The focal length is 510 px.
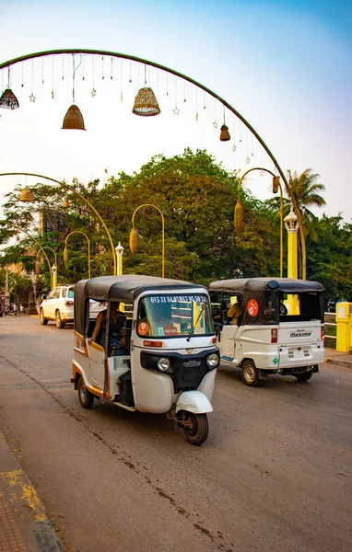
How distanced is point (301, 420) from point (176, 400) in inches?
90.4

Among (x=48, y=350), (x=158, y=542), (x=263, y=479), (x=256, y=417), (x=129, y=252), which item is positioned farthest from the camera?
(x=129, y=252)

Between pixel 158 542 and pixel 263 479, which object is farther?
pixel 263 479

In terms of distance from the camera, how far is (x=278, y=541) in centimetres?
415

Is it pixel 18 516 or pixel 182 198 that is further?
pixel 182 198

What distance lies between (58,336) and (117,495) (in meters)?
15.7

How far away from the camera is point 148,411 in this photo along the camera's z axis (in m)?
6.77

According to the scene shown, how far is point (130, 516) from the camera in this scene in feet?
14.8

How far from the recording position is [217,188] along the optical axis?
144 ft

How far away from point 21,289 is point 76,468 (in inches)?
2110

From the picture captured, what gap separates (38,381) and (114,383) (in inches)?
165

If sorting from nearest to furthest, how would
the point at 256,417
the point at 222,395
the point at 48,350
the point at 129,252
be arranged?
the point at 256,417
the point at 222,395
the point at 48,350
the point at 129,252

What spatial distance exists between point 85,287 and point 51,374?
3958mm

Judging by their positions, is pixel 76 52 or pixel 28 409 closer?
pixel 28 409

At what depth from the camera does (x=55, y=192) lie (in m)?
49.6

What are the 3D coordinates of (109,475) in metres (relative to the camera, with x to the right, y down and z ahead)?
(-0.72, 2.14, 5.52)

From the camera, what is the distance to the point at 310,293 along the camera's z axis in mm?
10945

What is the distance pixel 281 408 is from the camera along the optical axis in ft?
28.1

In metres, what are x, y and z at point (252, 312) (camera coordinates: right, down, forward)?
(1.54, 0.74, 10.45)

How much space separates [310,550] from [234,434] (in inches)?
119

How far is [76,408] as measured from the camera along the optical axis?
853cm

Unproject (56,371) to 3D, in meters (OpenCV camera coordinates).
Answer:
(-2.80, 2.23, 12.05)

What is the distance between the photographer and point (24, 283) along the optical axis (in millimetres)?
55594
